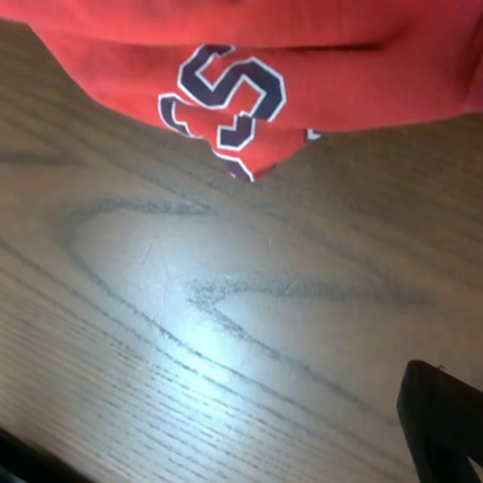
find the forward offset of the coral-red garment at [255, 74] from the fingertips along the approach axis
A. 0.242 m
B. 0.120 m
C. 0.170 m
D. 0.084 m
B.
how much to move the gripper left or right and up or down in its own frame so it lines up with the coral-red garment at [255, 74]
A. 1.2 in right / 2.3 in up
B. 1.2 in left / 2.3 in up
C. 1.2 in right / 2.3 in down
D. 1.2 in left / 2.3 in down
A.
